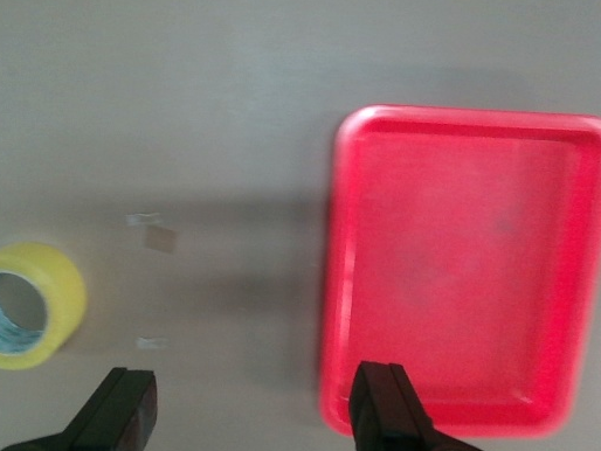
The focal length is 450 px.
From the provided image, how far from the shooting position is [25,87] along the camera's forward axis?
40.4 centimetres

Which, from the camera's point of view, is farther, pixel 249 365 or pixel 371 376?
pixel 249 365

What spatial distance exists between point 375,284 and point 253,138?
0.191 m

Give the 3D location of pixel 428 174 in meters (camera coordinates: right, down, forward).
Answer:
(0.125, -0.049, 0.446)

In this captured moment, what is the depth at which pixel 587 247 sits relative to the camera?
1.462ft

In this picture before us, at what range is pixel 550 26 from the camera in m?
0.427

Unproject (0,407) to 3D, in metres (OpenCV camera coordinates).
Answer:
(-0.320, 0.194, 0.465)

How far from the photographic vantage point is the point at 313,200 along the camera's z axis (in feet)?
1.455

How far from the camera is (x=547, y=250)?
0.470m

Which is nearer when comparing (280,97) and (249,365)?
(280,97)

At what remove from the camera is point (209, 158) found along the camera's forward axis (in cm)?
42.9

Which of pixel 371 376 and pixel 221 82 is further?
pixel 221 82

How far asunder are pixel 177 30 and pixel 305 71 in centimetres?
12.1

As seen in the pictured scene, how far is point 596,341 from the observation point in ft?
1.630

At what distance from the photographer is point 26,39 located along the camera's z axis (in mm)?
396

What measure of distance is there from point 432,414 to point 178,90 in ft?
1.380

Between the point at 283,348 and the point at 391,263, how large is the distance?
0.469 ft

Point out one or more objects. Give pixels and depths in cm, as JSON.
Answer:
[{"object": "red tray", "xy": [469, 118], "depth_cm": 41.9}, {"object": "tape", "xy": [13, 304], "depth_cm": 44.4}]
